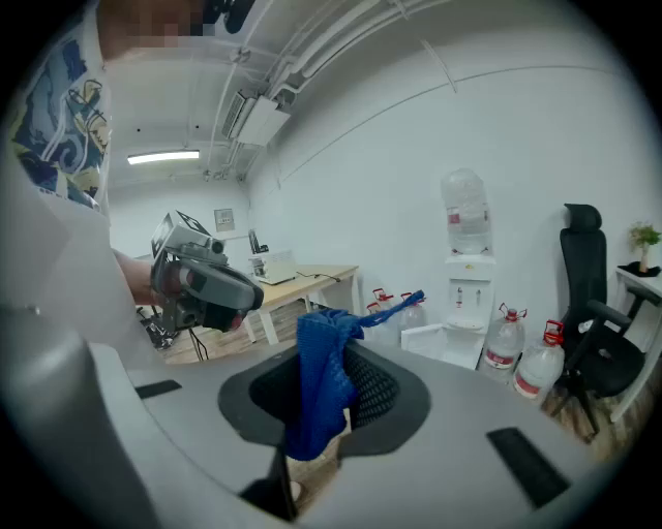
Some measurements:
how far away is point [437, 247] from the camera in this shot
(Unit: m) Leave out the unit. 1.10
Judge whether point [320, 119] lies more than 3 metres away from the camera. Reply YES or NO. NO
What's the depth to point [472, 271]? (Unit: m) Leave out the unit. 0.72
Please report the distance between the lens and point [371, 251]. (Unit: m) Leave out the unit. 1.54
